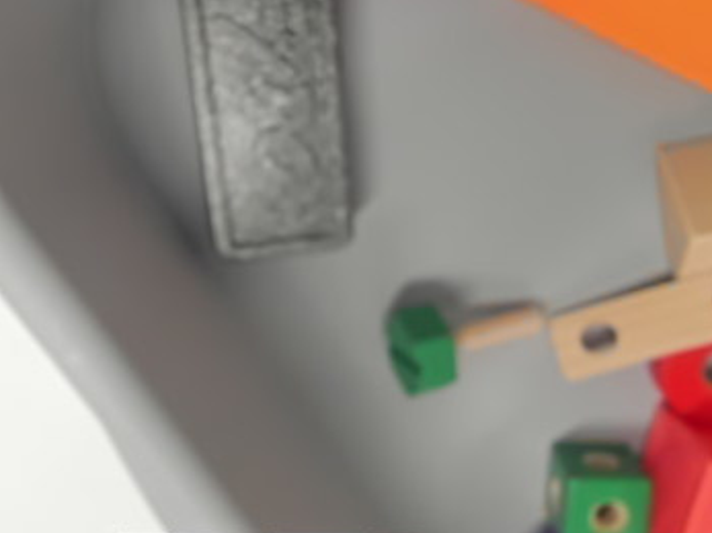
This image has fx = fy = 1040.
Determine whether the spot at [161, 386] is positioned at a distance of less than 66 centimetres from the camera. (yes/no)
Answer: Yes.
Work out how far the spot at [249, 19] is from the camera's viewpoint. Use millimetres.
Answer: Approximately 345 millimetres.
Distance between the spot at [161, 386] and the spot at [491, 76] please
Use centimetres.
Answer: Approximately 17.1 centimetres.
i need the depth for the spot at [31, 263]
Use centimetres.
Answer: Approximately 27.5 centimetres.
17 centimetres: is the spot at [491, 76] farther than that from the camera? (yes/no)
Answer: Yes.
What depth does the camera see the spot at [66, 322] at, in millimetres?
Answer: Approximately 278 millimetres.
